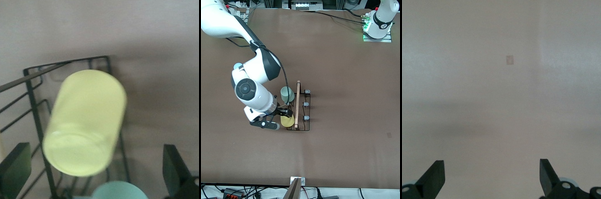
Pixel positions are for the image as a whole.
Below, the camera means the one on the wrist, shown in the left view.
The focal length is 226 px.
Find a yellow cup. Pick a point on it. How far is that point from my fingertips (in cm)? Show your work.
Where the fingertips would meet: pixel (98, 149), depth ≈ 16.4 cm
Yellow cup: pixel (84, 121), depth ≈ 18.9 cm
Forward = object depth - fingertip depth = 18.9 - 16.4 = 2.5 cm
Right of the fingertips ≈ -1.4 cm
Down from the fingertips ≈ -1.4 cm
Straight-line distance = √(forward² + right² + down²) = √(2.5² + (-1.4)² + (-1.4)²) = 3.2 cm
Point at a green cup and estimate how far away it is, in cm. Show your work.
Position in the image: (121, 195)
Edge pixels: (92, 193), (144, 193)
Span in the image = 144 - 92 = 52 px
Actual span ≈ 6.0 cm
Distance from the camera = focal length · actual span / span in the image = 226 · 6.0 / 52 = 26.1 cm
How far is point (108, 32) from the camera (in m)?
0.315
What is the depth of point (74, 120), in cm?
19.0
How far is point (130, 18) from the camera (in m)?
0.307
